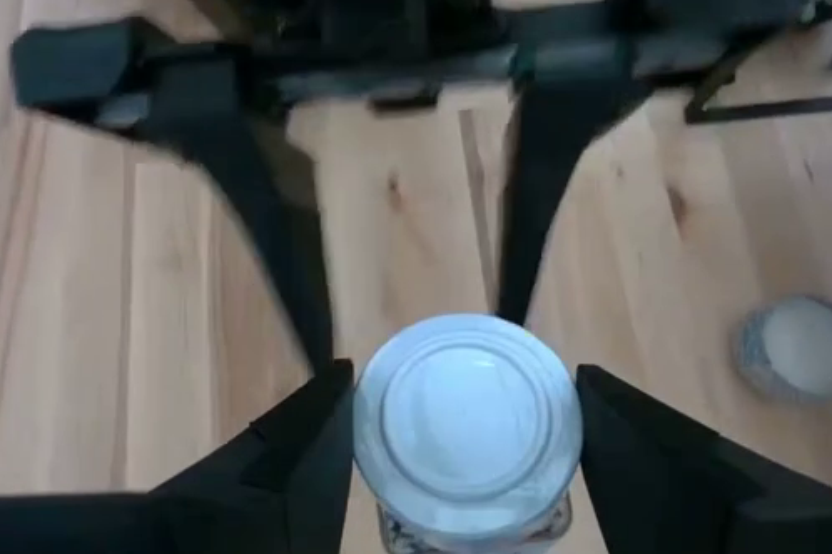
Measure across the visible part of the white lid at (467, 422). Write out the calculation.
True span ≈ 4.2 cm
Edges: (467, 314), (467, 541)
Span in the image = 541 - 314 = 227 px
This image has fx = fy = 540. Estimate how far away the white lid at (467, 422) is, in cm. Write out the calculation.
Depth = focal length · true span / span in the image = 540 · 4.2 / 227 = 10.0 cm
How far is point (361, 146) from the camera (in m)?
0.366
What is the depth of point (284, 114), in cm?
15.1
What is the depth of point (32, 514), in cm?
3.4
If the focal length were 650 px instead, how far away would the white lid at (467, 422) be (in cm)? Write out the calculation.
Depth = focal length · true span / span in the image = 650 · 4.2 / 227 = 12.0 cm
